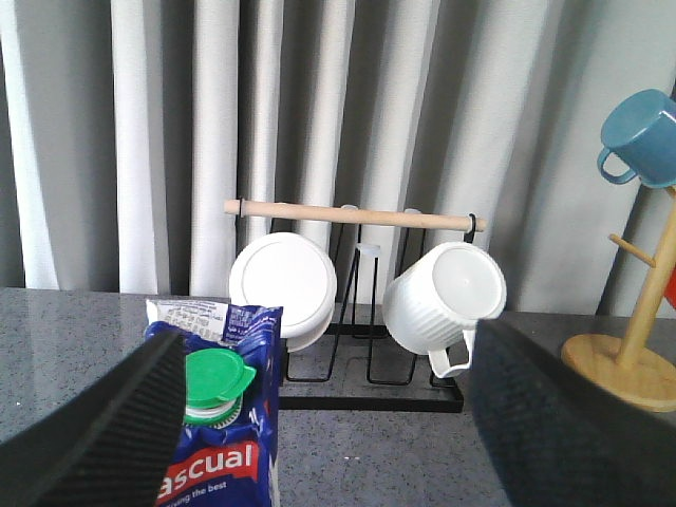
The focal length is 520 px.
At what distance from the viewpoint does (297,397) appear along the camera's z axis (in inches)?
19.22

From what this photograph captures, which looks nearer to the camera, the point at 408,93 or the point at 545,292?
the point at 408,93

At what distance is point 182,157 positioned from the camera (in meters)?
0.61

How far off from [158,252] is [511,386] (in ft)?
1.91

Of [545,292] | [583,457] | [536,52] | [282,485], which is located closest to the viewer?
[583,457]

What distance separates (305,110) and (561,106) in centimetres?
31.9

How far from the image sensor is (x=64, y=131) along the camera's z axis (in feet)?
1.85

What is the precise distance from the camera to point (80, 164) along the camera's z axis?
23.17 inches

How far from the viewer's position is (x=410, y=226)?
49.4 cm

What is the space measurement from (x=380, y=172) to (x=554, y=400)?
54.6 centimetres

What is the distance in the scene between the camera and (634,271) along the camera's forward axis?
0.70m

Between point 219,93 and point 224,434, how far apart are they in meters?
0.42

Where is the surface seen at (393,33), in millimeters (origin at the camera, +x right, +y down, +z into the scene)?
(59, -213, 562)

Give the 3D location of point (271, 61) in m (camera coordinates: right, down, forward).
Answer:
(-0.070, -0.175, 0.541)

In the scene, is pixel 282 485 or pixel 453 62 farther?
pixel 453 62

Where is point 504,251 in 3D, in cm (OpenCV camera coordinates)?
(23.3, 3.0, 73.1)

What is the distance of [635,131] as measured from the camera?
47.5 cm

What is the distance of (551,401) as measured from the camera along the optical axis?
3.14 inches

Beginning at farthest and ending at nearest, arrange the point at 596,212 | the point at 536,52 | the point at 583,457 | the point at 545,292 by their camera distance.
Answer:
the point at 545,292 → the point at 596,212 → the point at 536,52 → the point at 583,457

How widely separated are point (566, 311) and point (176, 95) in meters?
0.59

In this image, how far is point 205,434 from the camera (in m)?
0.20

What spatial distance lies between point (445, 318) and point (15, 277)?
0.54 m

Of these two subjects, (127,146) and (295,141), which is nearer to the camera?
(127,146)
